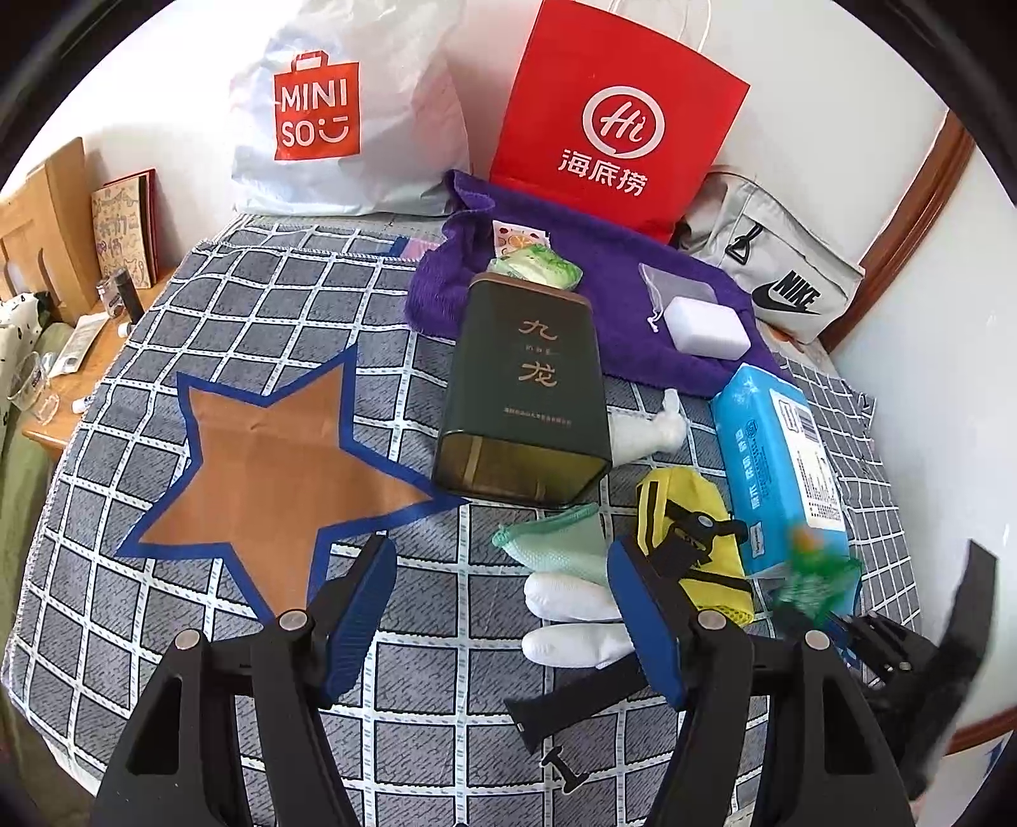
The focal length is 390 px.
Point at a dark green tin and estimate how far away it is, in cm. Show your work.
Location: (528, 382)
Opposite edges: (449, 378), (606, 406)
Apparent size = √((606 − 449)² + (406 − 378)²) = 159 px
Actual size ≈ 7.7 cm
Distance = focal length × actual size ÷ apparent size = 390 × 7.7 ÷ 159 = 18.9 cm
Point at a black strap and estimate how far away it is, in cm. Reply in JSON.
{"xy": [573, 700], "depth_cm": 15.7}
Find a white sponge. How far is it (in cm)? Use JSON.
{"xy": [706, 325], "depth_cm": 31.3}
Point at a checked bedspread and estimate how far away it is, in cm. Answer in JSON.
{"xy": [255, 306], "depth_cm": 24.2}
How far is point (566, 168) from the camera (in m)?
0.334
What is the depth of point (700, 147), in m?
0.286
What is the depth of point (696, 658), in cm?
6.5
